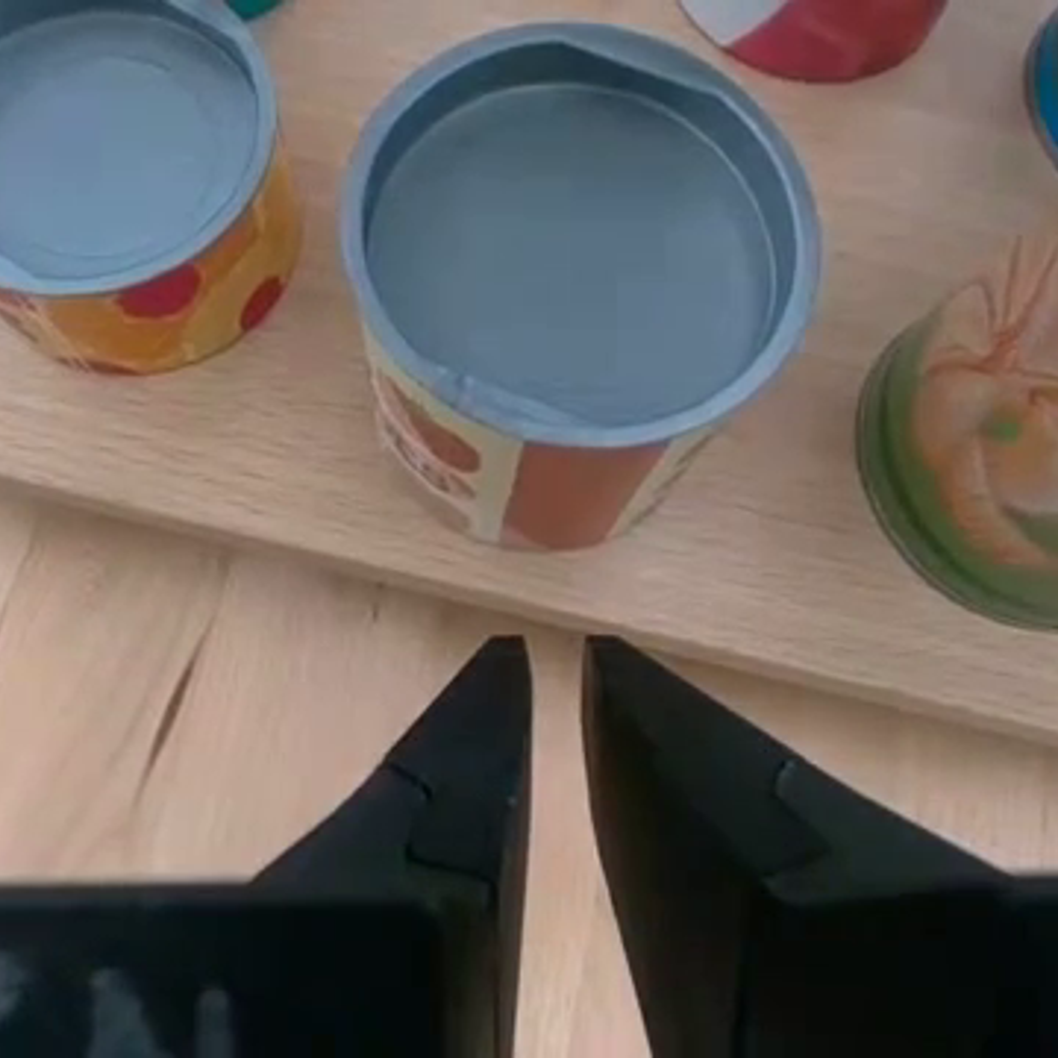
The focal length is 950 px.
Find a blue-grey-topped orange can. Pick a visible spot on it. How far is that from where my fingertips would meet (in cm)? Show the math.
Where the fingertips would meet: pixel (571, 691), depth ≈ 10.9 cm
Blue-grey-topped orange can: pixel (583, 251), depth ≈ 13.0 cm
Ahead = object depth - fingertip depth = 13.0 - 10.9 = 2.1 cm
Right of the fingertips ≈ 0.4 cm
Down from the fingertips ≈ -5.7 cm
Total distance = √(ahead² + right² + down²) = √(2.1² + 0.4² + (-5.7)²) = 6.1 cm
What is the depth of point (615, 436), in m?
0.12
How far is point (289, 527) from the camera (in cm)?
17.3
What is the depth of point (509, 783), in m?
0.07
